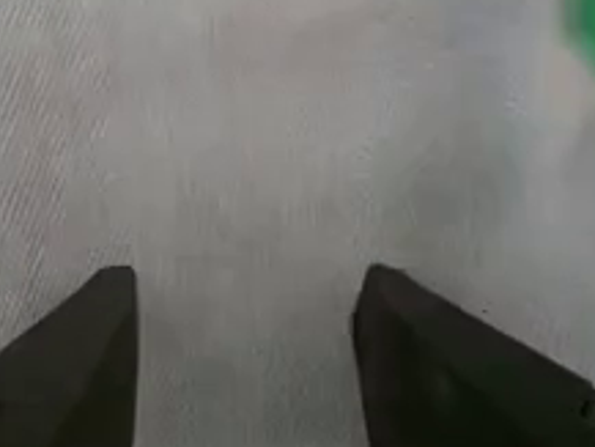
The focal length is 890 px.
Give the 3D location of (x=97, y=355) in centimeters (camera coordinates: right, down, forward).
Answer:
(-1.8, 1.2, 7.8)

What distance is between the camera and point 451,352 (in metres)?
0.084

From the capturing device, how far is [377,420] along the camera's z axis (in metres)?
0.099

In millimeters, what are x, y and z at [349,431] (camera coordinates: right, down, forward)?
(7, 31, 138)

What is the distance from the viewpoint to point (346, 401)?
0.138 m

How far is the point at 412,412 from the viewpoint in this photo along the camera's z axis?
88mm

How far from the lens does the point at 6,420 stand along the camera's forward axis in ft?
0.217

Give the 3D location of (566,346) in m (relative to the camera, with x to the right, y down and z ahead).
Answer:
(0.042, 0.019, 0.153)

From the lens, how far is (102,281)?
99 mm

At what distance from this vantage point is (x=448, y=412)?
8.1cm

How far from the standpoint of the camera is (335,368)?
13.8 cm

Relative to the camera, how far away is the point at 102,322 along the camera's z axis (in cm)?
8.7
